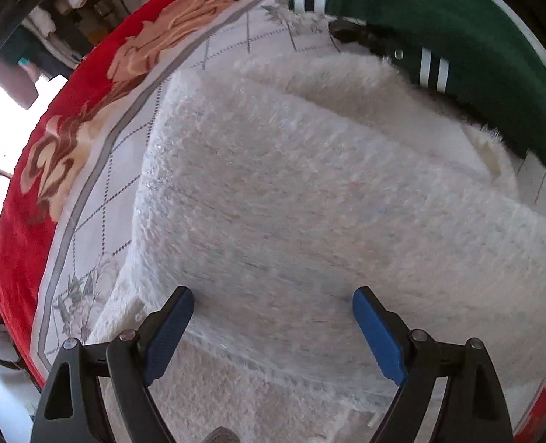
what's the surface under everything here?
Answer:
It looks like a white quilted, patterned cover with a red and tan border.
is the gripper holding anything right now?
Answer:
It doesn't look like it's gripping anything; the jaws are open over the pale grey fabric.
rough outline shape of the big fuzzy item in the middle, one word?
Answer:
Rectangular
How much distance lies between the fluffy white garment near (307, 204) and point (416, 247), point to point (cm)?
Answer:
approx. 8.2 cm
I need the depth offset of point (399, 135) relative to point (167, 218), please. Report lengths in cm.
Answer:
approx. 3.4 cm
Give the depth of the fluffy white garment near (307, 204) relative to the camera. Report lengths in cm.
Answer:
approx. 13.7 cm
